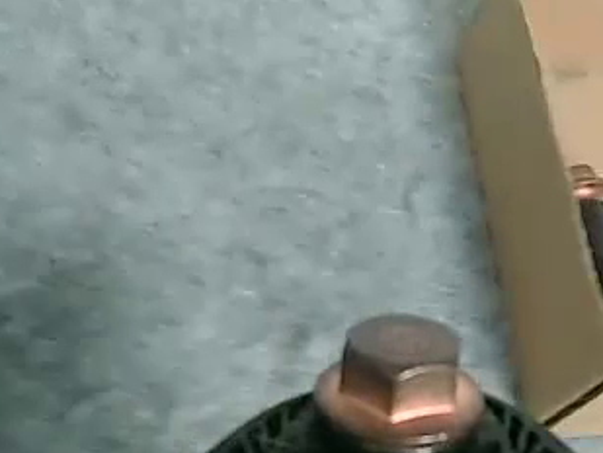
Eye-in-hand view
Q: Farther one, the spot at [16, 352] or the open brown cardboard box located at [506, 166]?
A: The open brown cardboard box located at [506, 166]
Q: I need to know if the copper hex bolt located at [399, 387] is closer than 7 in to the camera. Write 1 for yes and 0 for no.
A: 1
Q: How much distance separates the camera from the spot at [383, 188]?
A: Approx. 11.3 in
Q: what is distance of the spot at [219, 164] to the camera
A: Approx. 10.8 in
Q: Is the spot at [215, 248] less than 6.1 in out from the lens? Write 1 for yes and 0 for no.
A: 0
Q: I'd like the distance from the camera to the spot at [211, 282].
A: Approx. 10.0 in
Q: Is the spot at [477, 250] nearer than 5 in to the camera or not? Write 1 for yes and 0 for no.
A: 0
Q: How far off is the spot at [299, 96] from whoever took this picture?
A: Approx. 11.7 in
